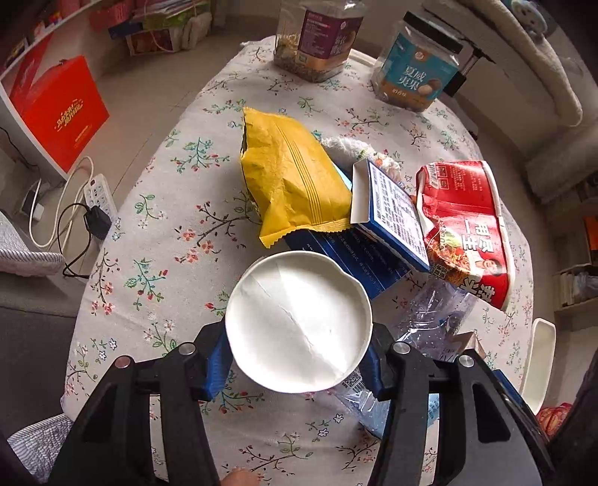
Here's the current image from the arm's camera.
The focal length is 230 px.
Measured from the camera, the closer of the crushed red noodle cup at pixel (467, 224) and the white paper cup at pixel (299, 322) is the white paper cup.
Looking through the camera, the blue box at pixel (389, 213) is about 5.3 inches away.
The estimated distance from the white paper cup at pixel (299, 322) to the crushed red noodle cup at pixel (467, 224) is 6.5 inches.
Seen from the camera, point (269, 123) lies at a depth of 6.4 inches.
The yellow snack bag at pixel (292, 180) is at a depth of 5.7 inches.
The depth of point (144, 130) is 19.8 inches.
